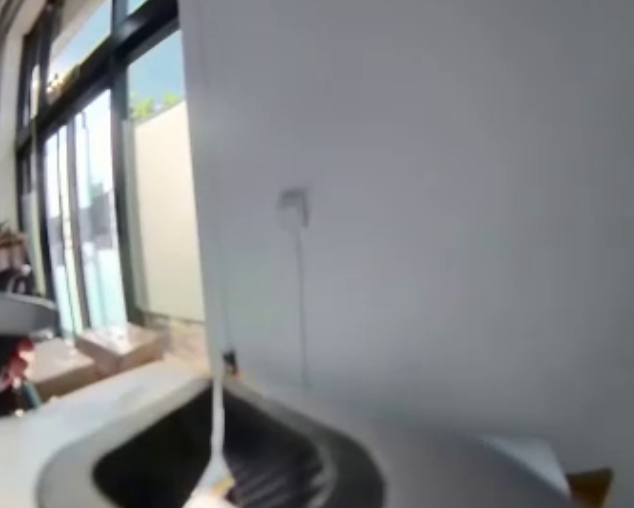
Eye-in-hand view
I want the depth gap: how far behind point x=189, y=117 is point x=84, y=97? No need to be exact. 0.7 m
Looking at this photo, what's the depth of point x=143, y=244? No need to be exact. 1.6 m
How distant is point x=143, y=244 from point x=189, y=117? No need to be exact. 1.0 m
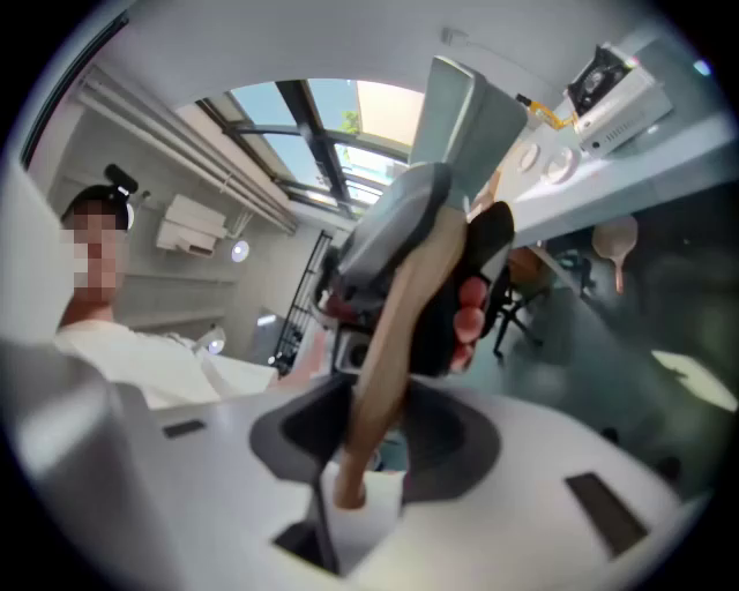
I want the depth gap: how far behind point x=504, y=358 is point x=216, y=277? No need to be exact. 3.2 m
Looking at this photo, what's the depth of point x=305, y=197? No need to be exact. 4.3 m
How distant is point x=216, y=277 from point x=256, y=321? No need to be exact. 2.0 m
